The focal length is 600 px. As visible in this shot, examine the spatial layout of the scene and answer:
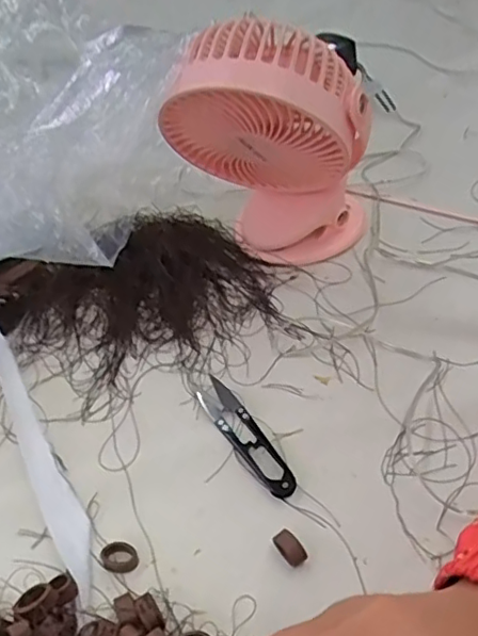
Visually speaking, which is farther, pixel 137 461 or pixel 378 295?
pixel 378 295

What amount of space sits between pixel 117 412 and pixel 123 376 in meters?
0.031

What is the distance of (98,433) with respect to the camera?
406mm

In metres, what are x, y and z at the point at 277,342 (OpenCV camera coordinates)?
(0.029, 0.019, 0.451)

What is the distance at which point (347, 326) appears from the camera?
45.1 cm

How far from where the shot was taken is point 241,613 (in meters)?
0.323

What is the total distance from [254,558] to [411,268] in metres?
0.262

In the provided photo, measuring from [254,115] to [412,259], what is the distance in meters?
0.187

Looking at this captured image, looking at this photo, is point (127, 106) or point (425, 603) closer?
point (425, 603)

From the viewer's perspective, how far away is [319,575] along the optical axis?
33.3cm

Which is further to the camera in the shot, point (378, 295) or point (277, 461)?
point (378, 295)

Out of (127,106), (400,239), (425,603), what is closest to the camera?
(425,603)

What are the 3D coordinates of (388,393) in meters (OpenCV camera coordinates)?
(0.103, 0.052, 0.411)

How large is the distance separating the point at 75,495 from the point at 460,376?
10.58 inches

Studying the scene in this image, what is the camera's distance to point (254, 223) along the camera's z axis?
0.519 meters

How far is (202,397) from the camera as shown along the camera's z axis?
416 mm

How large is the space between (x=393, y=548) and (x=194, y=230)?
294mm

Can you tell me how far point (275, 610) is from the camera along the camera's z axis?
0.323 metres

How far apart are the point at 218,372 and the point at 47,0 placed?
1.132ft

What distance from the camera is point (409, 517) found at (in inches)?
13.92

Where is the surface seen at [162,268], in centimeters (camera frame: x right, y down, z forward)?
(-5.7, -3.7, 45.5)

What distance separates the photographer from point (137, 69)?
0.384 meters

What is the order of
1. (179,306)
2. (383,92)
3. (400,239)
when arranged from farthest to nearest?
(383,92) → (400,239) → (179,306)
